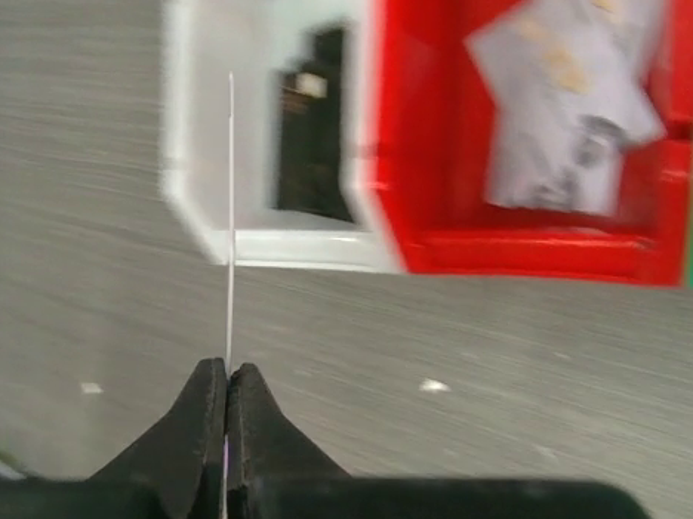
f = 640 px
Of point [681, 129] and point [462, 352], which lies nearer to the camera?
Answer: point [681, 129]
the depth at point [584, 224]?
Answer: 32.3 cm
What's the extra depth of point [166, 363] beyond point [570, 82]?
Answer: 11.8 cm
